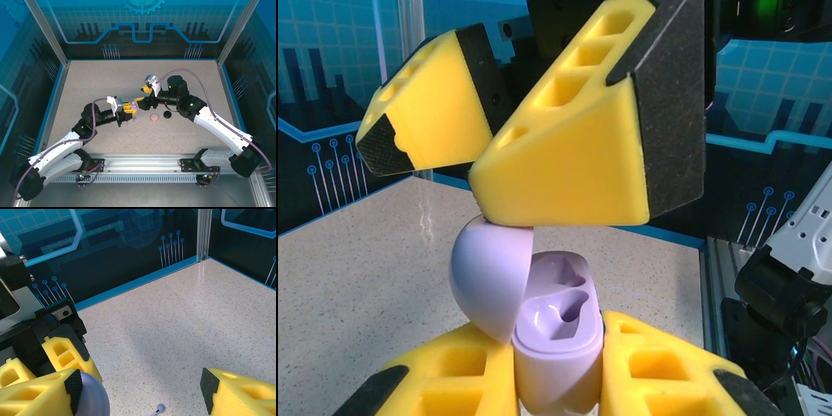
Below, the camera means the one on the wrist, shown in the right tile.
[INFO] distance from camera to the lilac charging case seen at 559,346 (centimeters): 7
